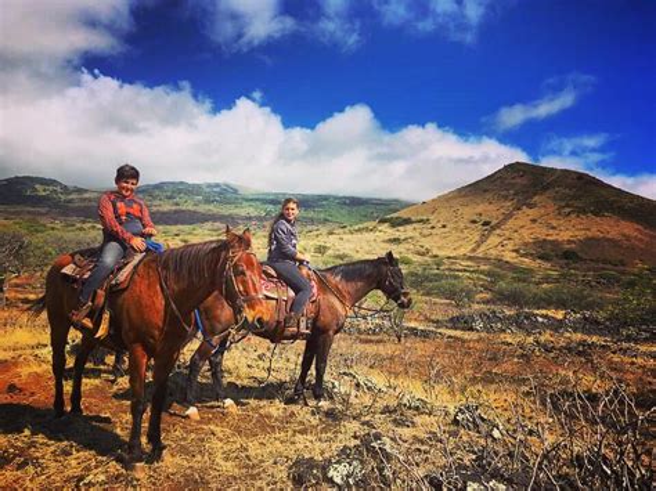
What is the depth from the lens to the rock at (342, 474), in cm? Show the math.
Edge pixels: (326, 473), (363, 473)
Real size parallel to the image plane ≈ 39.1 cm
Size in the image = 363 - 326 = 37 px
Focal length ≈ 440 px
Distance = focal length · real size / size in the image = 440 · 39.1 / 37 = 465.0 cm
